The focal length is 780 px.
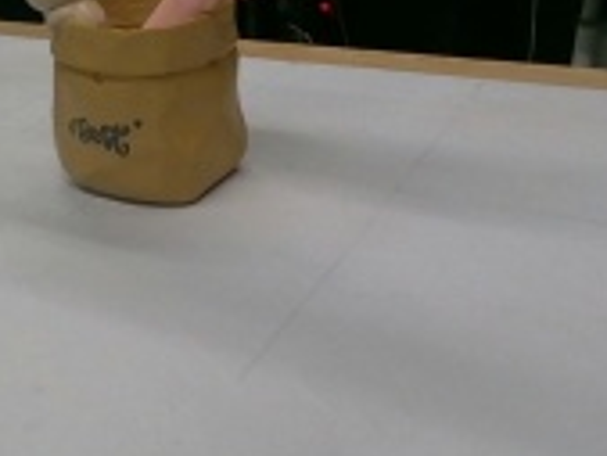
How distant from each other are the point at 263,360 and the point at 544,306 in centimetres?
9.3

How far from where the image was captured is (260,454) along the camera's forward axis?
20.3 centimetres

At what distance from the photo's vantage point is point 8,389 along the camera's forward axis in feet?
0.746

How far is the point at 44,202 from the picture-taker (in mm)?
335

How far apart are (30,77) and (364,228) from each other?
0.956 ft

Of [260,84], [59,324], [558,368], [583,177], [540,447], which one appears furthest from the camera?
[260,84]

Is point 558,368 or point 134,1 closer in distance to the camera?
point 558,368

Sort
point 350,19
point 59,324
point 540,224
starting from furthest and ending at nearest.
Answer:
1. point 350,19
2. point 540,224
3. point 59,324

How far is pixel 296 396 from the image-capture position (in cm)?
22.3

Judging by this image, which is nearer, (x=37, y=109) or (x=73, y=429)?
(x=73, y=429)

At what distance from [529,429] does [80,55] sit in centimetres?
21.3

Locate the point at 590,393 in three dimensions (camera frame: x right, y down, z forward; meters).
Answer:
(0.079, 0.046, 0.223)

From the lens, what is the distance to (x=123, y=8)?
345 mm

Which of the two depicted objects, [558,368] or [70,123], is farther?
[70,123]

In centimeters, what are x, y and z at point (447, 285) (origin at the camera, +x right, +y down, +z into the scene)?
(4.8, 2.0, 27.1)

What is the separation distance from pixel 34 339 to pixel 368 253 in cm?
12.3

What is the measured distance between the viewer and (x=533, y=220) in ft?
1.014

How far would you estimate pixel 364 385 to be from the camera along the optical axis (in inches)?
8.90

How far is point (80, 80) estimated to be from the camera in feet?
1.015

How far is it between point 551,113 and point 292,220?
165 mm

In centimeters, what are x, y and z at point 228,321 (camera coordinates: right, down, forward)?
(-2.5, 3.1, 25.6)

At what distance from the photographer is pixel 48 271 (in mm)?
287
